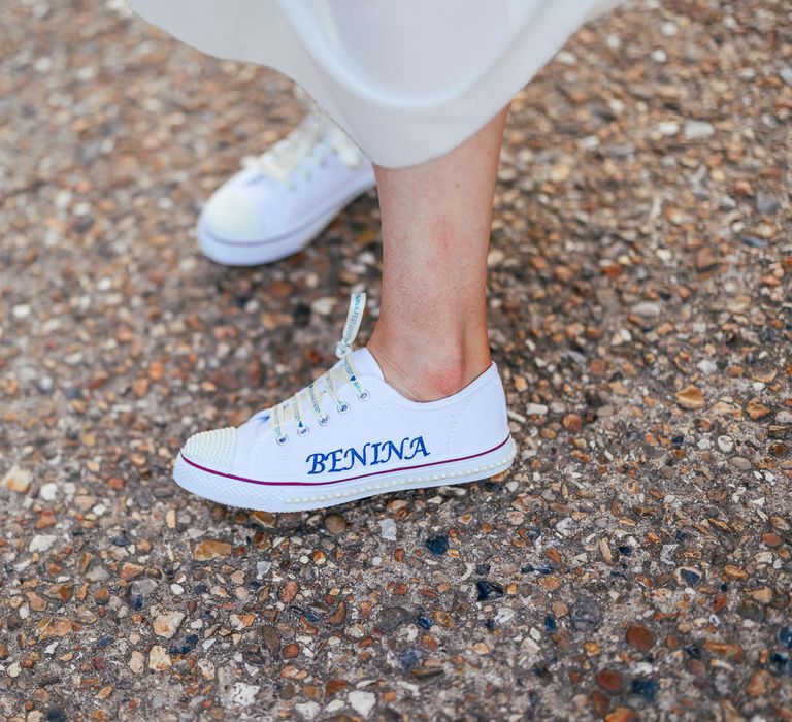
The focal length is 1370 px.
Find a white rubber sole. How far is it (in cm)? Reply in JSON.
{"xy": [334, 489], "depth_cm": 101.9}
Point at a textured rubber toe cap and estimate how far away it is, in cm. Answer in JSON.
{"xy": [233, 216], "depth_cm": 123.5}
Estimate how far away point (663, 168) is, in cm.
125.3
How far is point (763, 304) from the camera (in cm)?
111.7
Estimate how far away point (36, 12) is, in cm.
157.2
